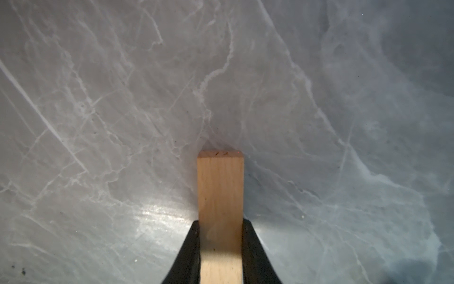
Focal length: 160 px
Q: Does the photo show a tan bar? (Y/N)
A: Y.
